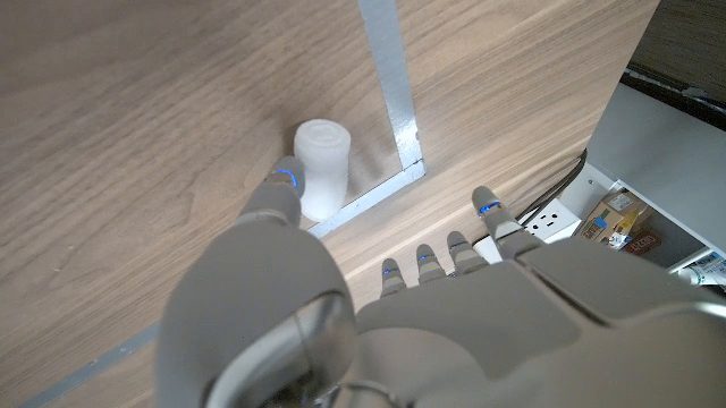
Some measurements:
From the viewpoint of this photo, the point at 155,61 is 11 cm away.
The depth of the point at 293,88 is 14 cm.
Behind the point at 197,134, at a greater camera distance, sits the point at 618,231, by 107 cm.
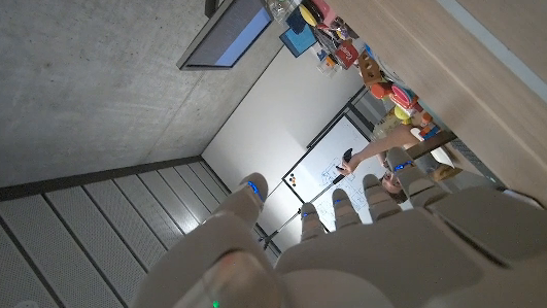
From the viewpoint of this photo, the point at 121,25 is 111 cm away.
The depth of the point at 198,197 is 229 cm.
